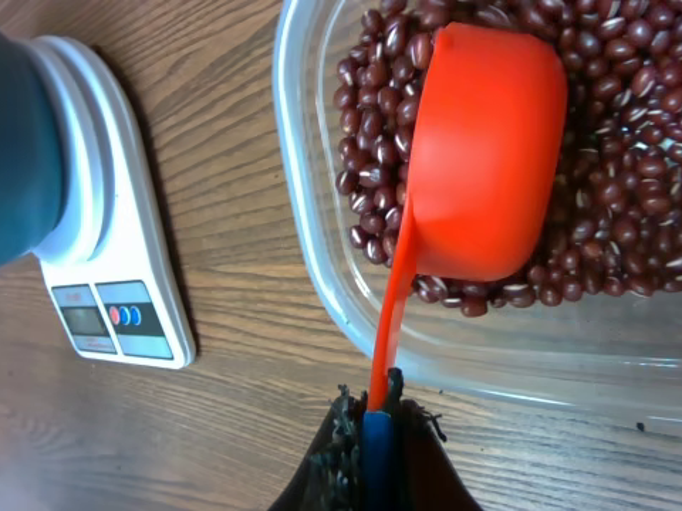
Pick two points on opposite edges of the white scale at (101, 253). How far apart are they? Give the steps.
True size ≈ 21.4 cm
Edge pixels: (47, 36), (130, 362)
Size in the image = √((130 − 47)² + (362 − 36)²) = 336 px
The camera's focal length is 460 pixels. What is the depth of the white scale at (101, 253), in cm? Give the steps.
Distance from the camera = focal length × true size ÷ size in the image = 460 × 21.4 ÷ 336 = 29.3 cm
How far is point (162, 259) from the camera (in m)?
0.280
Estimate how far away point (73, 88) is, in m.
0.255
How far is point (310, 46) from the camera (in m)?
0.116
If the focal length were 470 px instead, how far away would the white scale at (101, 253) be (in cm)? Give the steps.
Distance from the camera = focal length × true size ÷ size in the image = 470 × 21.4 ÷ 336 = 29.9 cm
